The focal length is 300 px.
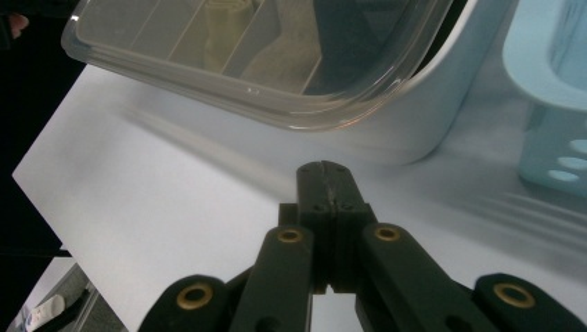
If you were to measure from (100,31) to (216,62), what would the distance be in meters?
0.122

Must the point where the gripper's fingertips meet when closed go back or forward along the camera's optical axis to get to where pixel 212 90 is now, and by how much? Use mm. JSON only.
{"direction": "forward", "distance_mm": 33}

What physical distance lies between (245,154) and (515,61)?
0.569ft

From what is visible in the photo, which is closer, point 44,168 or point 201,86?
point 201,86

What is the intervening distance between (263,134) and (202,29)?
9.0cm

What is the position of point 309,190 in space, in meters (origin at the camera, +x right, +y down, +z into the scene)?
(0.005, 0.007, 0.091)

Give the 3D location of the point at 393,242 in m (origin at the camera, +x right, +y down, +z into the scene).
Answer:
(0.023, 0.017, 0.068)

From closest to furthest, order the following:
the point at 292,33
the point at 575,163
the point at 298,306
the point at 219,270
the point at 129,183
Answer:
the point at 298,306 → the point at 575,163 → the point at 292,33 → the point at 219,270 → the point at 129,183

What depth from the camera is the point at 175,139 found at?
0.876 feet

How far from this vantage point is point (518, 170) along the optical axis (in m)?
0.138

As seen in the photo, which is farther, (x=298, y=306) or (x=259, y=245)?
(x=259, y=245)

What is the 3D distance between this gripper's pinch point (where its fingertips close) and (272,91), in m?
0.041

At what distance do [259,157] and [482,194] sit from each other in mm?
138

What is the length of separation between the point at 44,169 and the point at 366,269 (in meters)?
0.432

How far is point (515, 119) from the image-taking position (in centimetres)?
15.0

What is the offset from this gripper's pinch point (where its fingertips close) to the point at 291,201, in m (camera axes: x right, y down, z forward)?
(-0.010, 0.016, 0.080)

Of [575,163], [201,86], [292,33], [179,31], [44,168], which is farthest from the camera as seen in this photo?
[44,168]

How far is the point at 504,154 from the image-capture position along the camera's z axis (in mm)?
146

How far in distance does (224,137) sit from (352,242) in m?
0.180

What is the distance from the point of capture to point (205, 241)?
21.3cm

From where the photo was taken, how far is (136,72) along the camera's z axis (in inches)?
7.50

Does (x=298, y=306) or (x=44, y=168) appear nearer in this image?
(x=298, y=306)

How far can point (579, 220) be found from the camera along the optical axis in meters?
0.125

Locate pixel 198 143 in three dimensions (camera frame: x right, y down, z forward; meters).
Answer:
(-0.079, -0.019, 0.251)

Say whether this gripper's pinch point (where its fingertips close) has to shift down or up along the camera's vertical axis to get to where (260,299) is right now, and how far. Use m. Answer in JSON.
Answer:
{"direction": "down", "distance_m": 0.017}

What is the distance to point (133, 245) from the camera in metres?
0.245

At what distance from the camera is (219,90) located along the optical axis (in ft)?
0.466
